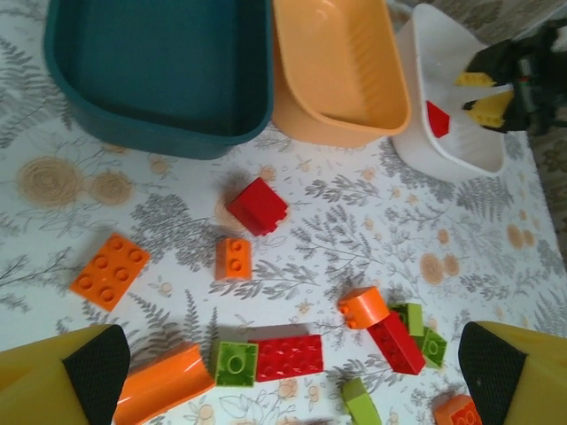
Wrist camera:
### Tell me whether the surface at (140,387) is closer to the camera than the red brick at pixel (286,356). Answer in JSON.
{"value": true}

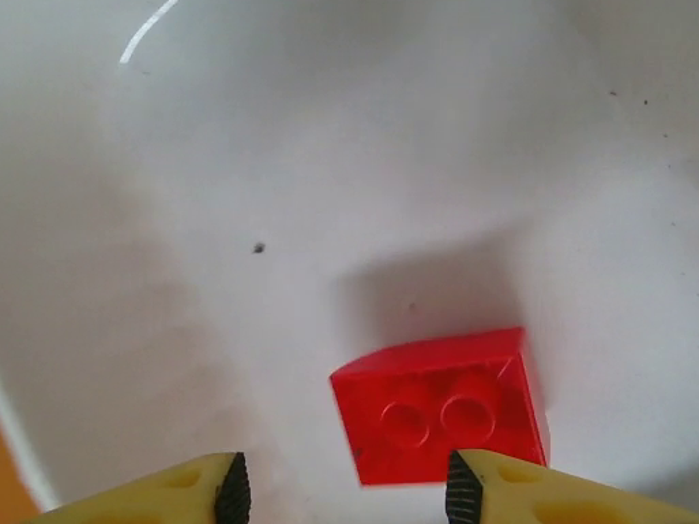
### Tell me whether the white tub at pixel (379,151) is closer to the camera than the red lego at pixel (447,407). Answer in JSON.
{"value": false}

